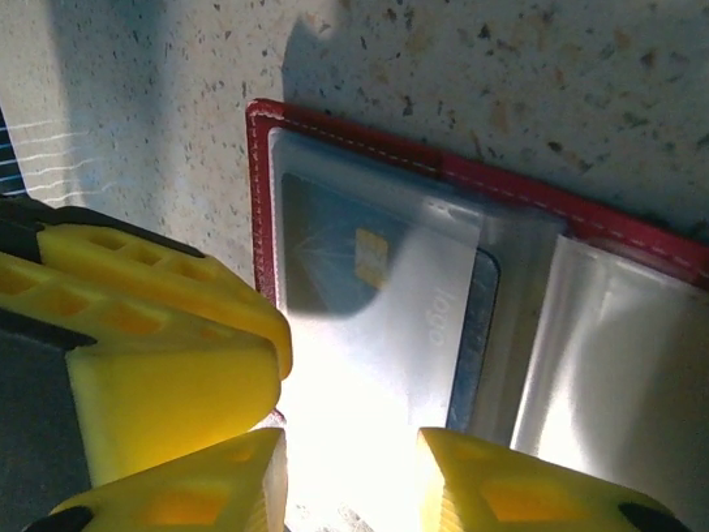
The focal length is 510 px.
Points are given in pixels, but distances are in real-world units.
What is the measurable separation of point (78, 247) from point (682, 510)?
0.125 m

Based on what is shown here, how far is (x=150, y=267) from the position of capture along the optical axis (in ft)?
0.392

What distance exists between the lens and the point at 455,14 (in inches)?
3.17

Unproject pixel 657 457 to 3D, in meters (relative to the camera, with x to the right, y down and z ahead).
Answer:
(0.045, 0.028, 0.076)

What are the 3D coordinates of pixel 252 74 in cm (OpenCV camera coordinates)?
(-2.6, -4.9, 13.0)

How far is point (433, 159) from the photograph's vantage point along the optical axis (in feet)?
0.304

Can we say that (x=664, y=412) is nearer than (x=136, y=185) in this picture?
Yes

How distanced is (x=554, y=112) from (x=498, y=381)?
0.045m

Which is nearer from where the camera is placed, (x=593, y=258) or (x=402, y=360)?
(x=593, y=258)

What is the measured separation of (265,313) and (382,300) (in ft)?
0.095

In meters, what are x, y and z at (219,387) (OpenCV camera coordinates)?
(-0.025, 0.023, 0.094)

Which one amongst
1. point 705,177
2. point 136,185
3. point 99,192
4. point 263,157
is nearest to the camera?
point 705,177

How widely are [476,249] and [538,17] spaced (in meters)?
0.034

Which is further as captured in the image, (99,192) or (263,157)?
(99,192)

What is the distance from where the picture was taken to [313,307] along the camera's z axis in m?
0.125

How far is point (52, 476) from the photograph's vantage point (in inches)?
3.28

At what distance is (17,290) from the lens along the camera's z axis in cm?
9.6

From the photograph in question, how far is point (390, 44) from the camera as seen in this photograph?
0.092m

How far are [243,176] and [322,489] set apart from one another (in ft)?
0.369

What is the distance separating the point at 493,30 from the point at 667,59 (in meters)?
0.025

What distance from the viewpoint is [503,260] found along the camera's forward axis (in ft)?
0.258

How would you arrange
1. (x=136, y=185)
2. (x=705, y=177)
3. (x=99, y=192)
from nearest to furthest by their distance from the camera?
(x=705, y=177)
(x=136, y=185)
(x=99, y=192)

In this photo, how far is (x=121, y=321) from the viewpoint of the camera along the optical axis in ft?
0.314
